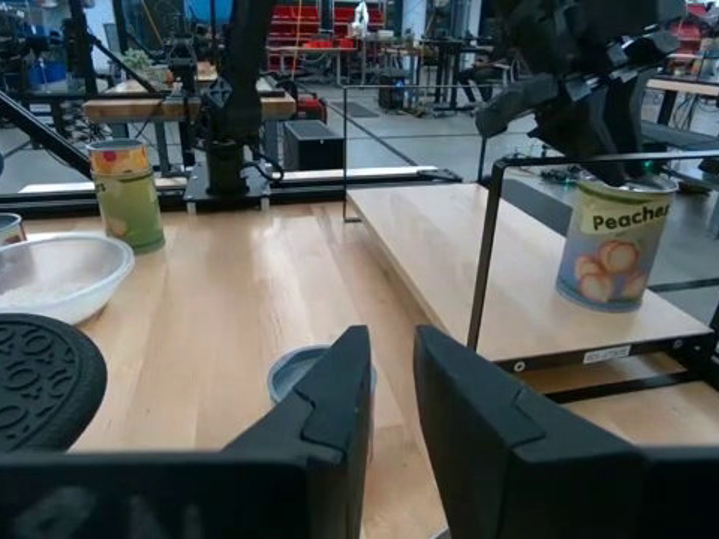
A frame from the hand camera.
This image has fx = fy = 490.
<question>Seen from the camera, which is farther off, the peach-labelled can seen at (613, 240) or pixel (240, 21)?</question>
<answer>Pixel (240, 21).</answer>
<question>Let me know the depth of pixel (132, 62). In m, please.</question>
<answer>2.288 m.</answer>
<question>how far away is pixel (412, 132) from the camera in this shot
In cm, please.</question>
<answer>390.0 cm.</answer>
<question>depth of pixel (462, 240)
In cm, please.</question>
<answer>51.4 cm.</answer>
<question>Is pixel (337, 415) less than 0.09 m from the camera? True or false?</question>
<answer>True.</answer>
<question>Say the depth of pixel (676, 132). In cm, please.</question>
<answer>311.2 cm.</answer>
